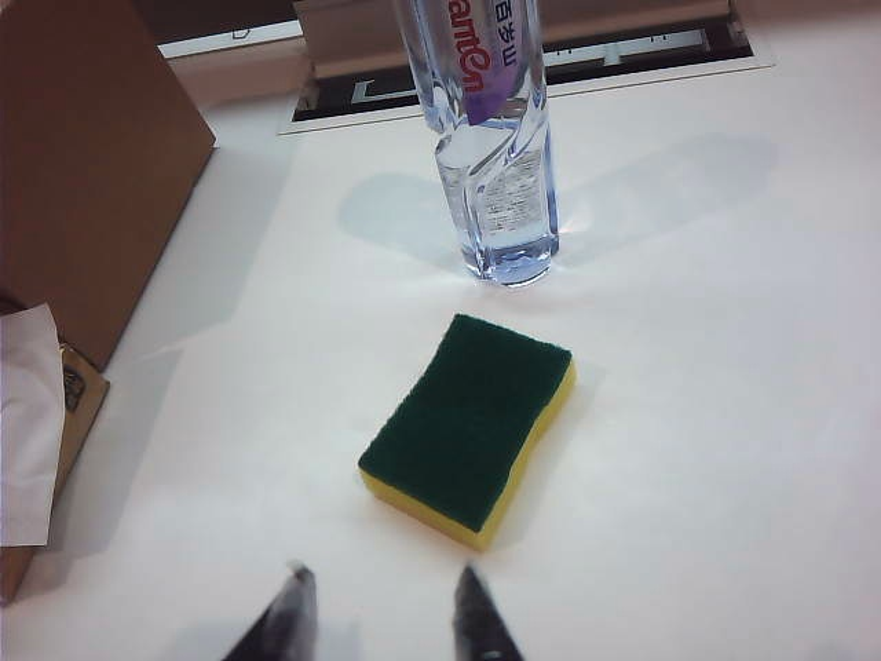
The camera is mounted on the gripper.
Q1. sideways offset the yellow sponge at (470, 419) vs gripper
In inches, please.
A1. 0.6 inches to the right.

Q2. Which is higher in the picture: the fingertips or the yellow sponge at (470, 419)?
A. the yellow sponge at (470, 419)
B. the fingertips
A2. A

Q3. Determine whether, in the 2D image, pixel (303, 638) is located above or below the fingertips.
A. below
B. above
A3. A

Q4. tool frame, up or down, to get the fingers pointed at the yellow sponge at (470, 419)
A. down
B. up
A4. A

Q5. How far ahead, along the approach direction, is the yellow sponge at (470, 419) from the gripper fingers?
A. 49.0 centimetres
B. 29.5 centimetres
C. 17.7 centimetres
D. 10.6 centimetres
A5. C

